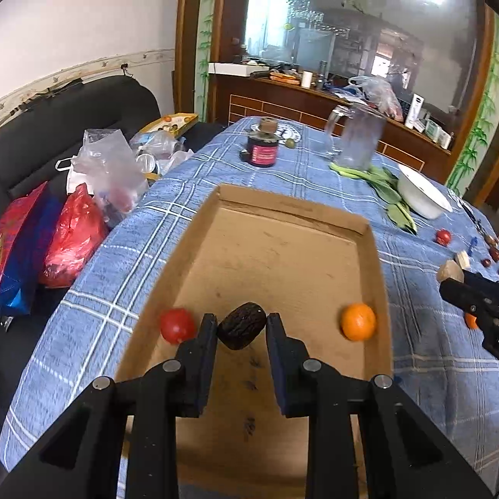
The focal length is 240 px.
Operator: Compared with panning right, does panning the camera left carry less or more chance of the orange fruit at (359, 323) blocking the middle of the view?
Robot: less
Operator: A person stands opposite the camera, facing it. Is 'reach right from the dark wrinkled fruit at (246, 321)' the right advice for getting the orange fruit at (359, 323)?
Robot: no
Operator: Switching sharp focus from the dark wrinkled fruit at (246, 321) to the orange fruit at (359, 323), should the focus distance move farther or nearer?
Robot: farther
